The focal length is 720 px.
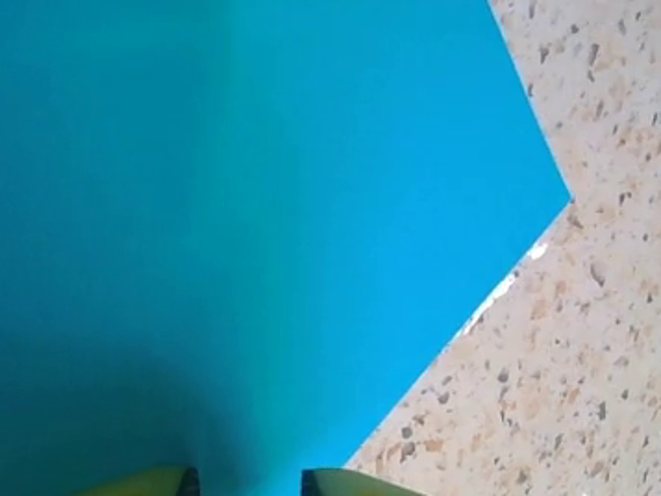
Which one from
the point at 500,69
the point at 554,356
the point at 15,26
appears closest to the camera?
the point at 15,26

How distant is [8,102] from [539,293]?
94mm

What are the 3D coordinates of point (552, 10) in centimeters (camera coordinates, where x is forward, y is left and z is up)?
(11.6, -3.4, 3.7)

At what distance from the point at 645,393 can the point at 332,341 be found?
0.088 m

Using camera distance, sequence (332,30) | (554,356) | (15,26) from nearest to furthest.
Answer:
(15,26) < (332,30) < (554,356)

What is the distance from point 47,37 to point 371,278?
5.6cm

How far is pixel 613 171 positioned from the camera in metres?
0.136

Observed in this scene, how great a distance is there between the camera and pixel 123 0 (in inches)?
2.91

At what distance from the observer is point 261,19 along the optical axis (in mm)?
85

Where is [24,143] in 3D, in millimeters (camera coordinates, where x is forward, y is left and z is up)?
(71, 31, 11)

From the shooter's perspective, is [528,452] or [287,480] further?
[528,452]

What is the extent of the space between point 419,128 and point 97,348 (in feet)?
0.177

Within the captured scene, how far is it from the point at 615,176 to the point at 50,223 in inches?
4.03

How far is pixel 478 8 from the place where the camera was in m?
0.107

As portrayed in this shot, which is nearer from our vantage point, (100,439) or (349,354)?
(100,439)

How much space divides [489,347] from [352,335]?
0.101ft

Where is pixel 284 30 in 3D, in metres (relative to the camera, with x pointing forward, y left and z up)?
(0.087, 0.006, 0.026)

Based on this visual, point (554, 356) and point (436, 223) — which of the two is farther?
point (554, 356)

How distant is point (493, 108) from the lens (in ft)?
0.371

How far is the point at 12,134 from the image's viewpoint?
7.0 centimetres

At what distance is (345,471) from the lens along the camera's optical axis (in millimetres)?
87

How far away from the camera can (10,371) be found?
0.246 feet

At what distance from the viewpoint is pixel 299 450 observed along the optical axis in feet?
0.342
